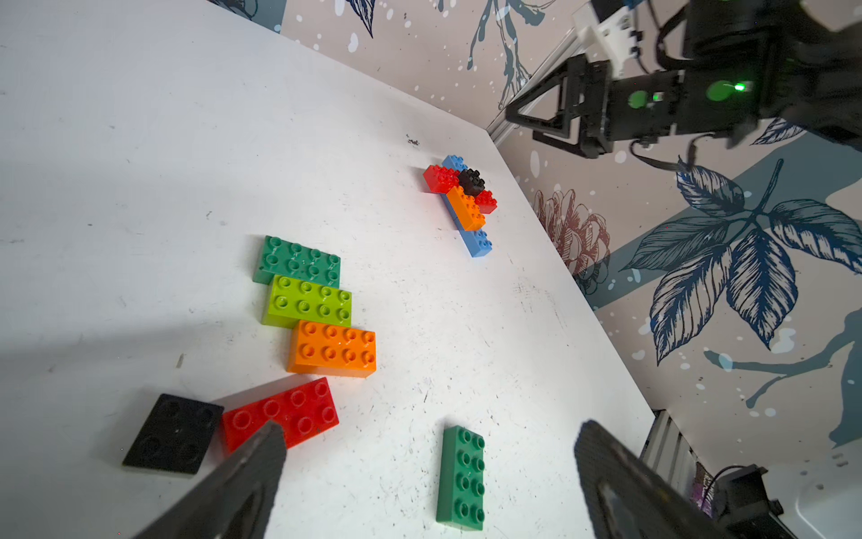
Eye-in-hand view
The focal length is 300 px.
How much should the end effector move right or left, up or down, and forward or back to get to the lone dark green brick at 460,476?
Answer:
right by 1.0 inches, down by 6.5 inches and forward by 3.2 inches
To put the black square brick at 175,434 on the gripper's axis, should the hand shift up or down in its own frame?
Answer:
down
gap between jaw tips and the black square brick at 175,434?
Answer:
5.8 inches
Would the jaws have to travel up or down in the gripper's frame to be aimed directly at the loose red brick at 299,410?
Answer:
down
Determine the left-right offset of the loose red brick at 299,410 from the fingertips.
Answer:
left by 3.3 inches
